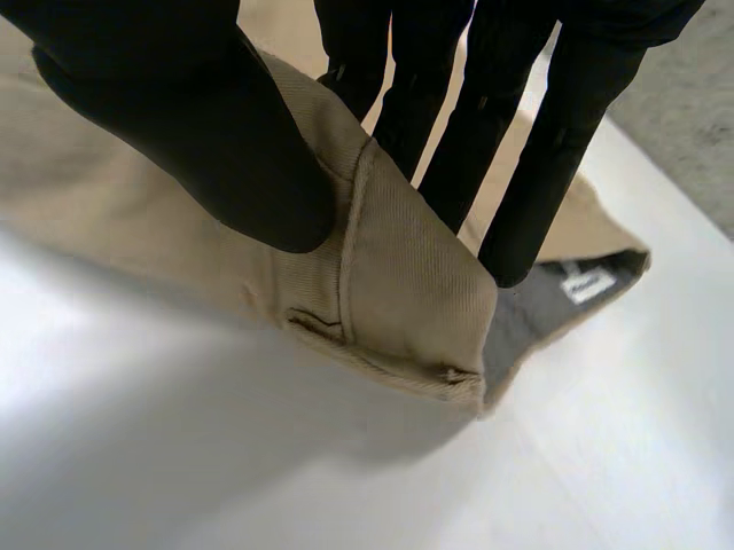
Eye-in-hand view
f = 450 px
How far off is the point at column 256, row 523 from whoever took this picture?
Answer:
14.4 cm
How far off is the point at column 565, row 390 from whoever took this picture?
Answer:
24.4 cm
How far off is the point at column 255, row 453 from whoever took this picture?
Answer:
15.7 cm
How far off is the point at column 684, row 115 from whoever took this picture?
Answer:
57.6 cm
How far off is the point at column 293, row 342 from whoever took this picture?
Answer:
18.9 cm
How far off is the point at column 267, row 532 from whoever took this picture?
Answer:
14.4 cm
